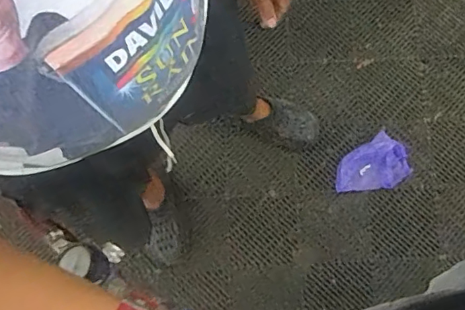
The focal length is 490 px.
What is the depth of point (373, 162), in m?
1.39
